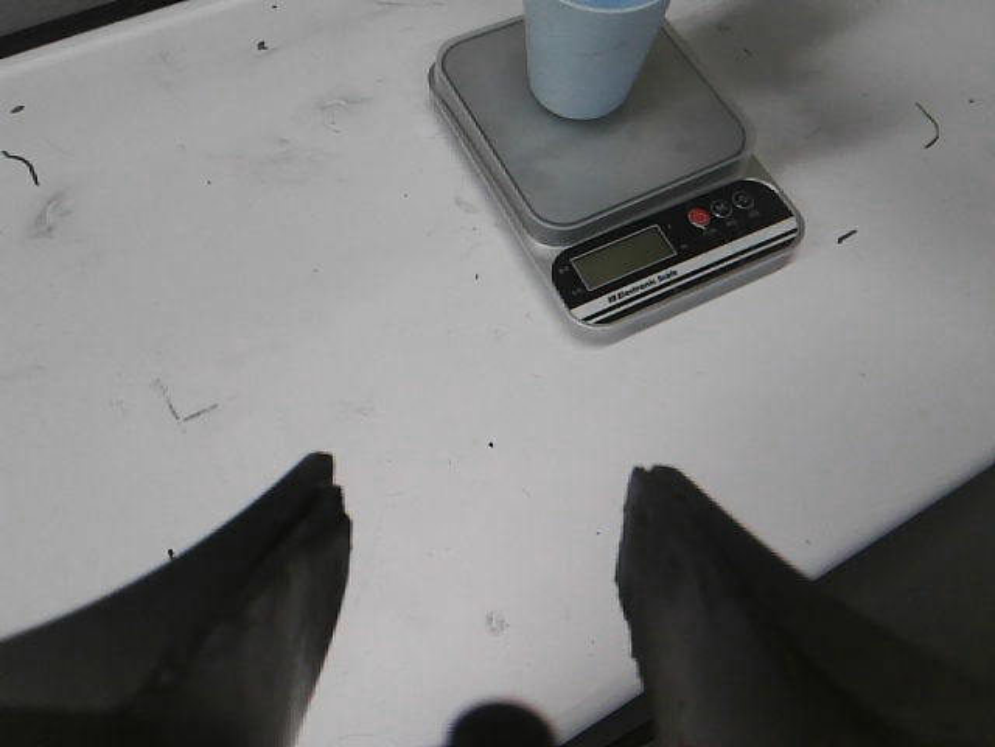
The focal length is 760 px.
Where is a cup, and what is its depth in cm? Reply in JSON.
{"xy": [585, 45], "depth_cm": 36.2}
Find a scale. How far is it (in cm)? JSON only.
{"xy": [644, 209], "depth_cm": 40.8}
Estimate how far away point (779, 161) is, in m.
0.462
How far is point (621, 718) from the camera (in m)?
0.320
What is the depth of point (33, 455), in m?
0.361
